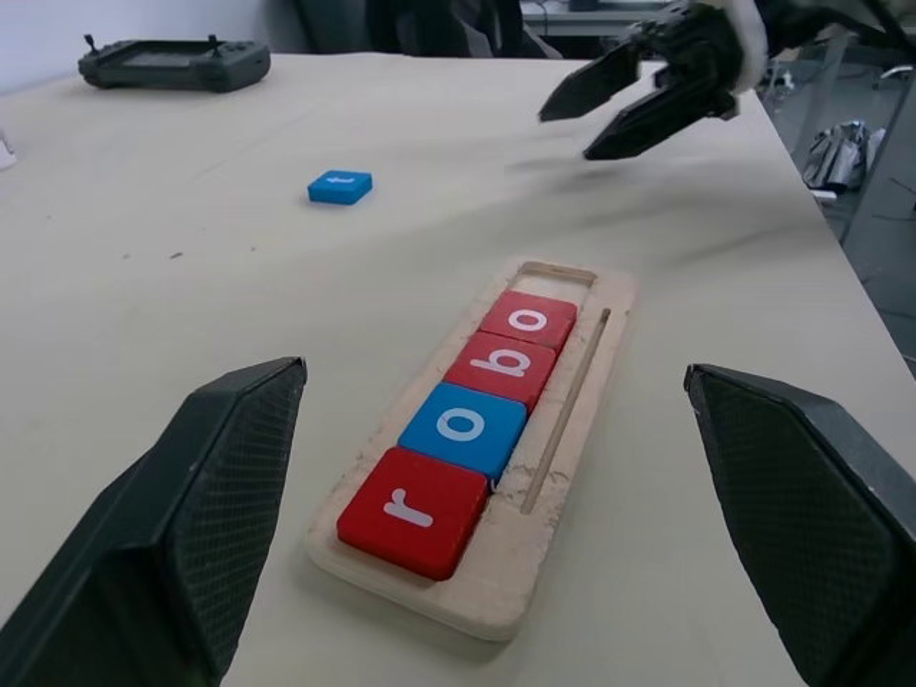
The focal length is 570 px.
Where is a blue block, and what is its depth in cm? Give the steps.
Position in the image: (465, 428)
Edge pixels: (419, 408), (515, 446)
Size in pixels = sqrt((515 - 419)**2 + (446 - 408)**2) = 103 px
Physical size ~ 3.5 cm
Depth = focal length * physical size / size in pixels = 570 * 3.5 / 103 = 19.4 cm
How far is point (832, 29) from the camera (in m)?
0.31
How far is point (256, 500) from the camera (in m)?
0.08
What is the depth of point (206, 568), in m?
0.06
